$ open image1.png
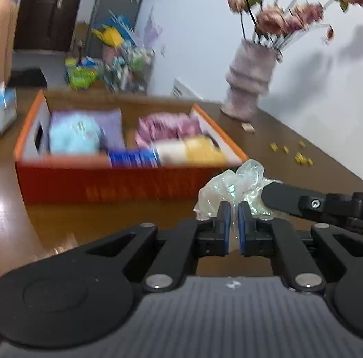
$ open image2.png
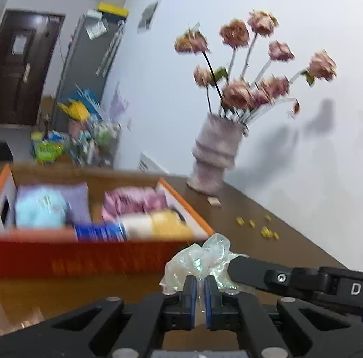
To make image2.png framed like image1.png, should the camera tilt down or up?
down
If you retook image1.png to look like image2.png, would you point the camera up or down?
up
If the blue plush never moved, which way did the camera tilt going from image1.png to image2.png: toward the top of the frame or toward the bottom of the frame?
toward the top of the frame
